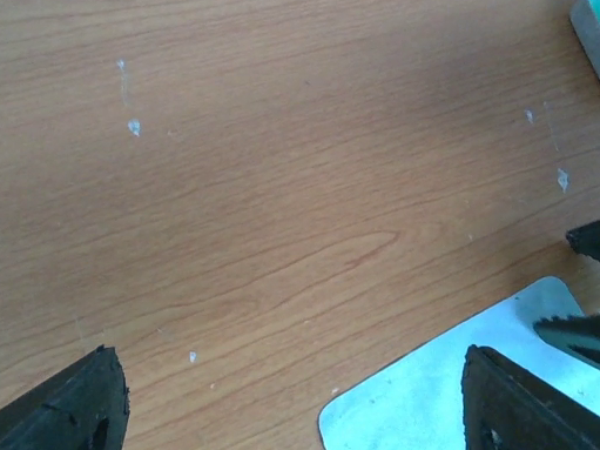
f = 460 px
**What move in the gripper's own frame would carry the fingertips to the pale blue cloth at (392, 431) in centimetres?**
It's 4.3 cm right, 9.7 cm down and 6.7 cm forward.

